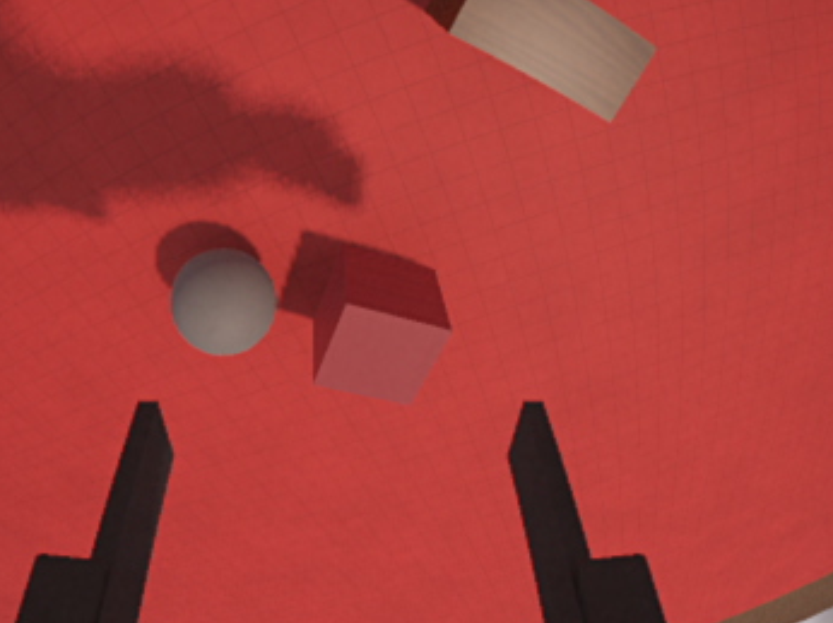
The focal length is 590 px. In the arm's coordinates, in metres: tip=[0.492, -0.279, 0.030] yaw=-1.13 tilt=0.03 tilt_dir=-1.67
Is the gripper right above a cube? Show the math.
Cube: pixel (379, 325)
Going straight down, the gripper lands at: (332, 230)
Offset right in the image ≈ 0.015 m
Offset up in the image ≈ -0.016 m
Image right, in the arm's axes = (cos(yaw), sin(yaw)) = (cos(-1.13), sin(-1.13)) = (0.427, -0.904)
Image up, in the arm's axes = (-sin(yaw), cos(yaw)) = (0.904, 0.427)
Move = offset right × image right + offset up × image up = 0.015 × (0.427, -0.904) + (-0.016) × (0.904, 0.427) = (-0.008, -0.020) m
Goal = tip + move = (0.492, -0.279) + (-0.008, -0.020) = (0.484, -0.299) m
Length of the move = √((-0.008)² + (-0.020)²) = 0.022 m
Lined up (within 0.02 m)? 0.022 ≥ 0.02, so no
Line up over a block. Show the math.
Block: pixel (538, 27)
Going straight down, the gripper lands at: (332, 230)
Offset right in the image ≈ 0.053 m
Offset up in the image ≈ 0.087 m
Image right, in the arm's axes = (cos(yaw), sin(yaw)) = (cos(-1.13), sin(-1.13)) = (0.427, -0.904)
Image up, in the arm's axes = (-sin(yaw), cos(yaw)) = (0.904, 0.427)
Move = offset right × image right + offset up × image up = 0.053 × (0.427, -0.904) + 0.087 × (0.904, 0.427) = (0.101, -0.011) m
Goal = tip + move = (0.492, -0.279) + (0.101, -0.011) = (0.593, -0.290) m
Length of the move = √(0.101² + (-0.011)²) = 0.102 m
Lined up before the move (within 0.02 m)? 0.102 ≥ 0.02, so no
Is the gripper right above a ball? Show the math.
Ball: pixel (222, 301)
Going straight down, the gripper lands at: (332, 230)
Offset right in the image ≈ -0.038 m
Offset up in the image ≈ -0.006 m
Image right, in the arm's axes = (cos(yaw), sin(yaw)) = (cos(-1.13), sin(-1.13)) = (0.427, -0.904)
Image up, in the arm's axes = (-sin(yaw), cos(yaw)) = (0.904, 0.427)
Move = offset right × image right + offset up × image up = -0.038 × (0.427, -0.904) + (-0.006) × (0.904, 0.427) = (-0.022, 0.032) m
Goal = tip + move = (0.492, -0.279) + (-0.022, 0.032) = (0.470, -0.247) m
Length of the move = √((-0.022)² + 0.032²) = 0.039 m
Lined up (within 0.02 m)? 0.039 ≥ 0.02, so no
